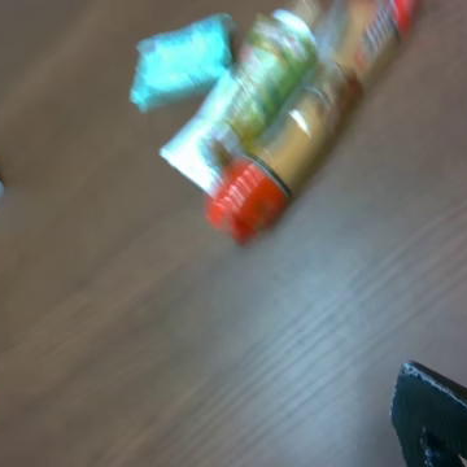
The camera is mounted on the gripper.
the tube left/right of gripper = Right
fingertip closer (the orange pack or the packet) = The orange pack
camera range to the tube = 36.1 centimeters
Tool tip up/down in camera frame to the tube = Up
